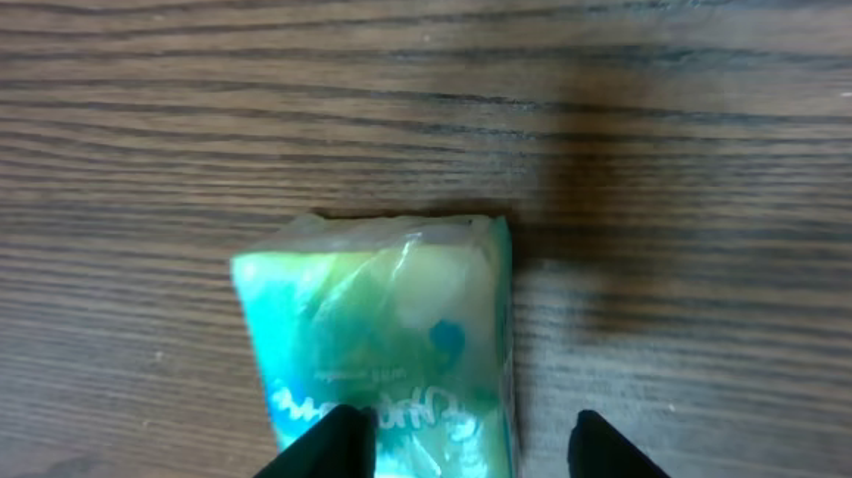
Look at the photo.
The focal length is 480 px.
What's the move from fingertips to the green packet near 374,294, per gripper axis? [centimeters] 1.6 cm to the left; 2.8 cm up; 0.6 cm forward
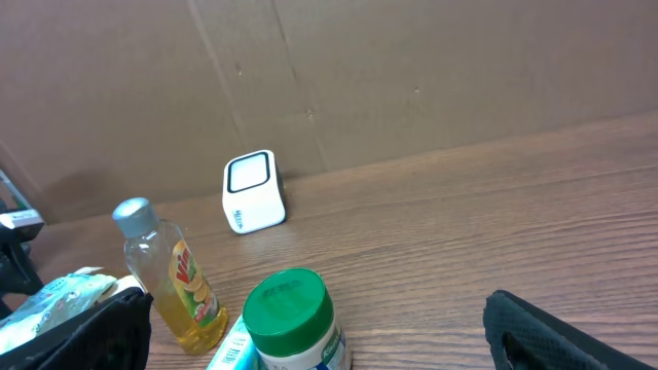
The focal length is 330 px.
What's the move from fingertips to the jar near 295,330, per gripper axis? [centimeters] 2.1 cm to the left; 11.3 cm down; 9.1 cm forward
